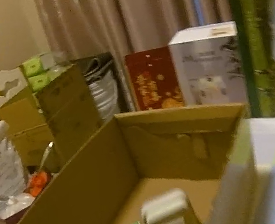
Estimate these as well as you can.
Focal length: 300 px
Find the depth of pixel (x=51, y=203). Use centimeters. approx. 36.0 centimeters
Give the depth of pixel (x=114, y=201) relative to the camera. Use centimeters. approx. 46.8 centimeters
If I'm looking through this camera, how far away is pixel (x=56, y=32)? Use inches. approx. 76.5 inches
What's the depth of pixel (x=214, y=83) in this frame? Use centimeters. approx. 59.7 centimeters
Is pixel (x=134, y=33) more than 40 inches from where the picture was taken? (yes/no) yes
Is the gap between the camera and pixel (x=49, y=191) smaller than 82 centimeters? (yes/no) yes
